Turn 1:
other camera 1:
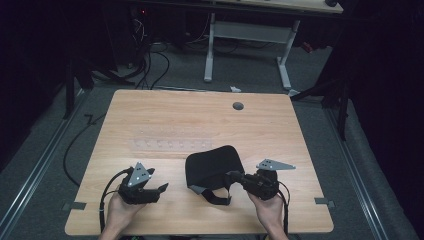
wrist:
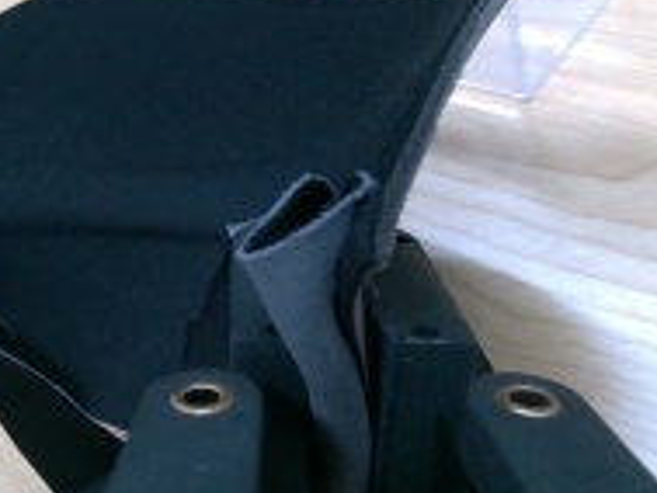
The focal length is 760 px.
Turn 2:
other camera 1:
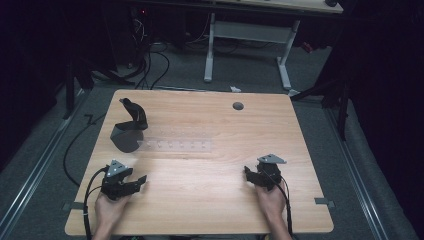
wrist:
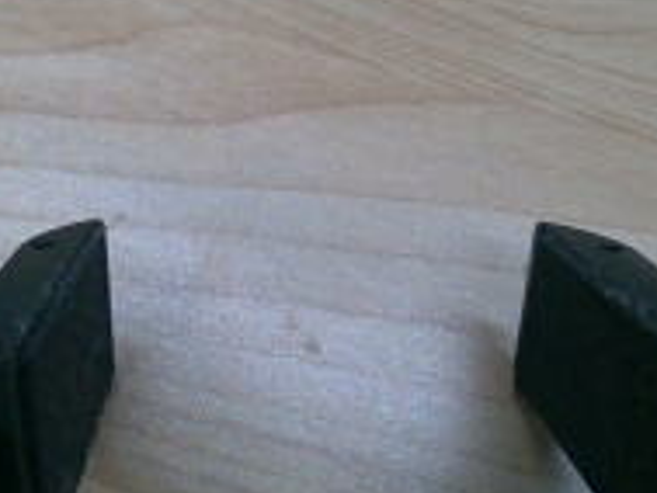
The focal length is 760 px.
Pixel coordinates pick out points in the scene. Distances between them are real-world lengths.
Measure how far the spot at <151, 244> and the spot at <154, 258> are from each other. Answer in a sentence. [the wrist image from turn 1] As the crow flies, the spot at <151, 244> to the spot at <154, 258> is 0.4 centimetres.
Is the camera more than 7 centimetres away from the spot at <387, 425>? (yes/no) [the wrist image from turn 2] Yes
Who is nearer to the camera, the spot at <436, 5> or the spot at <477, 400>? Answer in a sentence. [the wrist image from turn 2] Of the spot at <436, 5> and the spot at <477, 400>, the one in front from the camera's view is the spot at <477, 400>.
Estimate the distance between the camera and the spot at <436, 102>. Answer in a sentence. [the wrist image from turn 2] The spot at <436, 102> appears at a camera distance of 13.6 centimetres.
